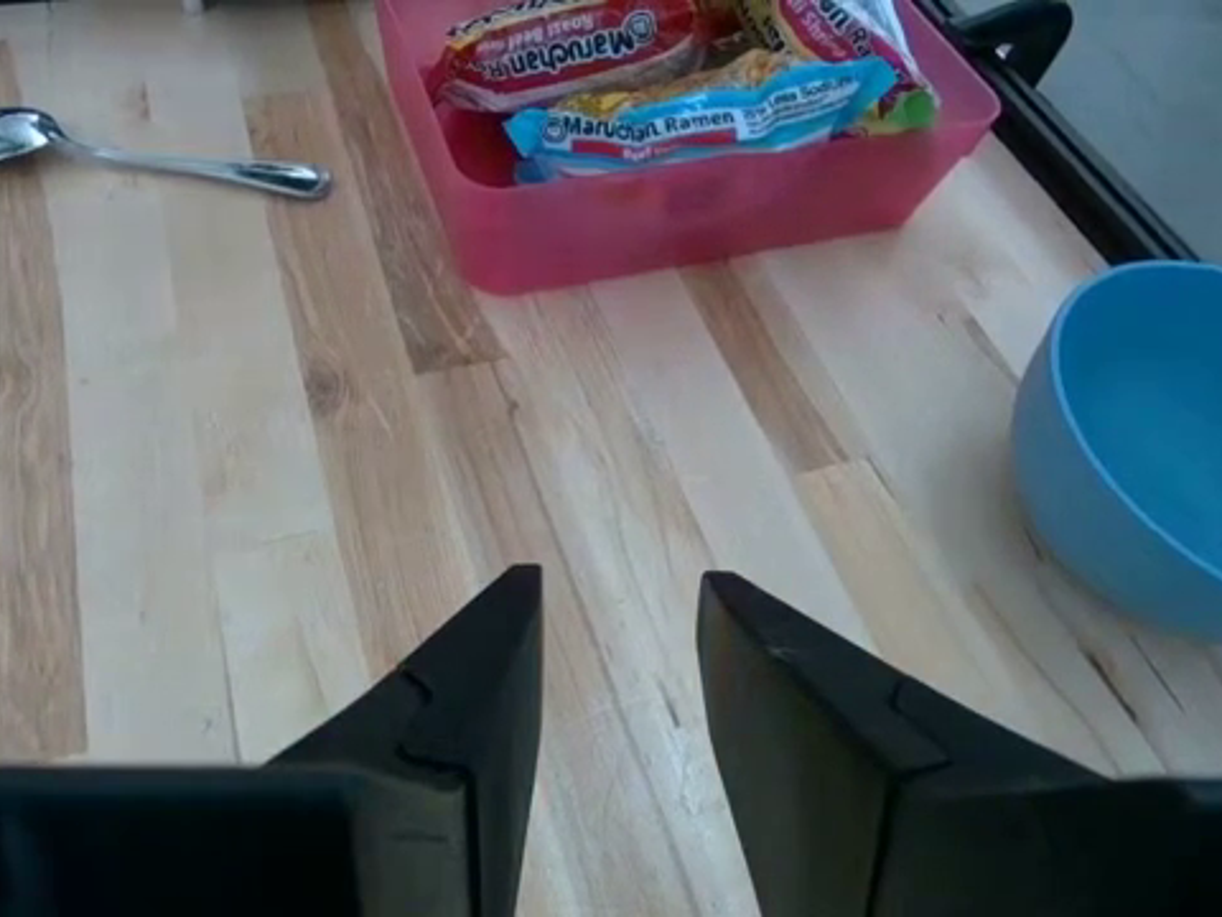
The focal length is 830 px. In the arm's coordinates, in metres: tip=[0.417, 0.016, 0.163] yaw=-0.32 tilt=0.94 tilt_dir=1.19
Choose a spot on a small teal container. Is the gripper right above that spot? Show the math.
Small teal container: pixel (1190, 396)
Where the gripper would land: (530, 832)
Error right in the picture ≈ 0.269 m
Error up in the picture ≈ 0.166 m
Picture right, in the arm's axes = (cos(yaw), sin(yaw)) = (cos(-0.32), sin(-0.32)) = (0.949, -0.315)
Picture up, in the arm's axes = (-sin(yaw), cos(yaw)) = (0.315, 0.949)
Move = error right × picture right + error up × picture up = 0.269 × (0.949, -0.315) + 0.166 × (0.315, 0.949) = (0.308, 0.073) m
Goal = tip + move = (0.417, 0.016) + (0.308, 0.073) = (0.725, 0.089) m
Length of the move = √(0.308² + 0.073²) = 0.317 m
Lined up (within 0.02 m)? 0.317 ≥ 0.02, so no
